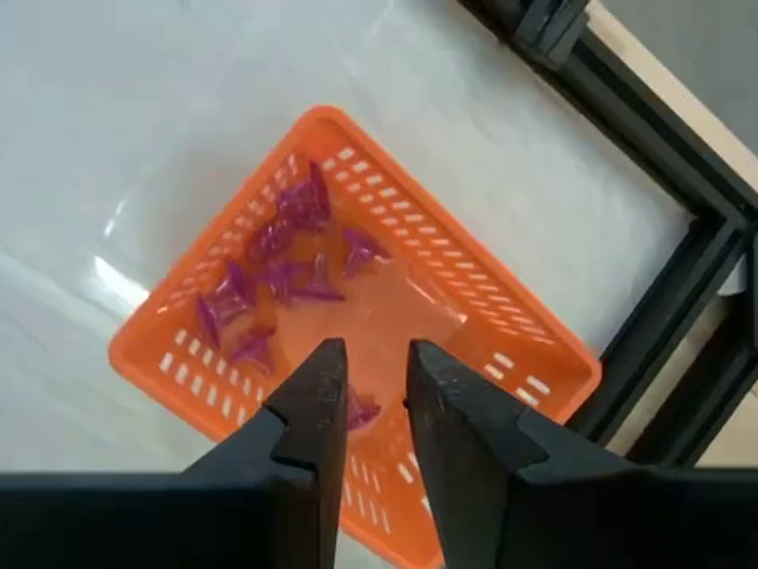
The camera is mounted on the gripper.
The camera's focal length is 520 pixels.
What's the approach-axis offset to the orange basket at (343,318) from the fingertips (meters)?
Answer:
0.122
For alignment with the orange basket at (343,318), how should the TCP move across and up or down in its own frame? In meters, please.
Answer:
left 0.009; down 0.043
